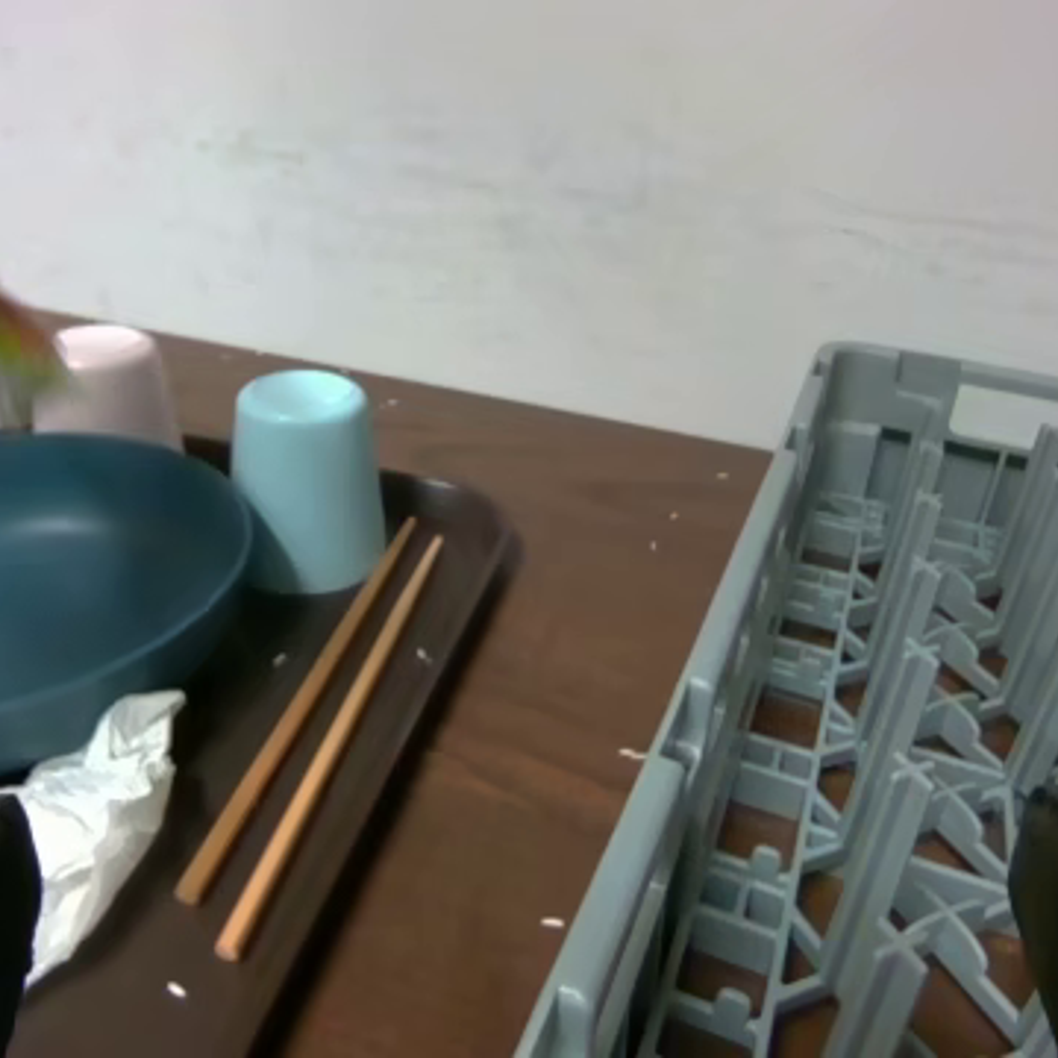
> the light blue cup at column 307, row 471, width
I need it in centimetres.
6.0
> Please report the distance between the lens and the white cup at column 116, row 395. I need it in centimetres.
44.4
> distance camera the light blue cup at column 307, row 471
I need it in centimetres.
40.7
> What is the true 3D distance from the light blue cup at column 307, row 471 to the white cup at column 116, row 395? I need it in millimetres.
112
